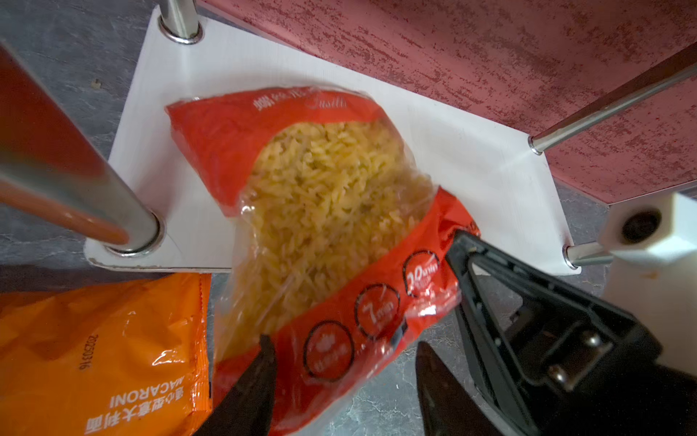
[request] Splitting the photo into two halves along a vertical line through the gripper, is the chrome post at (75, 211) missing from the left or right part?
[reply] Right
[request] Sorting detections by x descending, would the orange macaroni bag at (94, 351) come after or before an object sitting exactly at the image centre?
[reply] After
